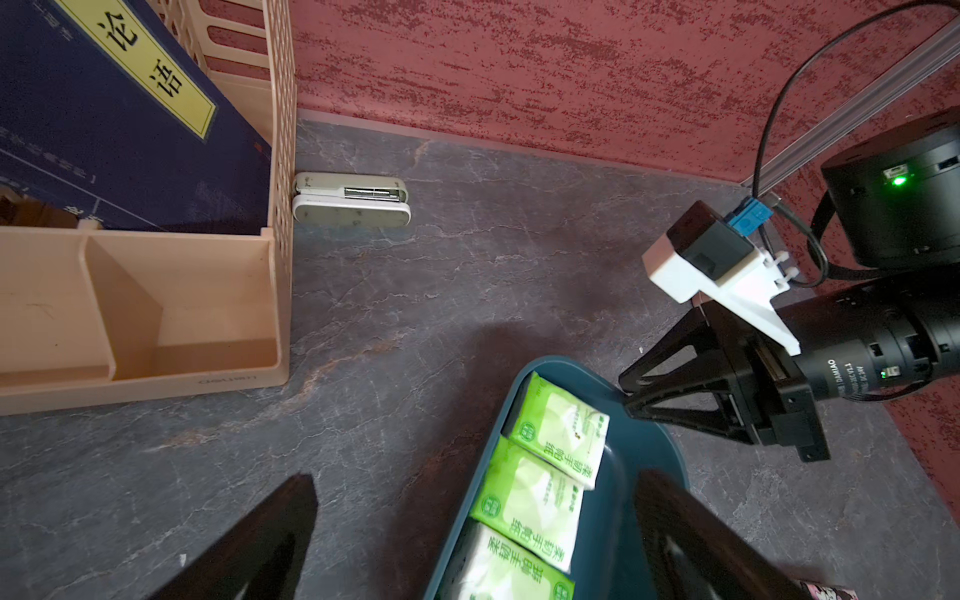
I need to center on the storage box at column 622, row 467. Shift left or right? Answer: For the storage box at column 622, row 467, it's right.
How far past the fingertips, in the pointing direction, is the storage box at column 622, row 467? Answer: The storage box at column 622, row 467: 148 millimetres.
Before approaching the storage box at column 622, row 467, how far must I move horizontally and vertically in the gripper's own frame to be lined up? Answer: You'd move 134 millimetres to the right and 182 millimetres down.
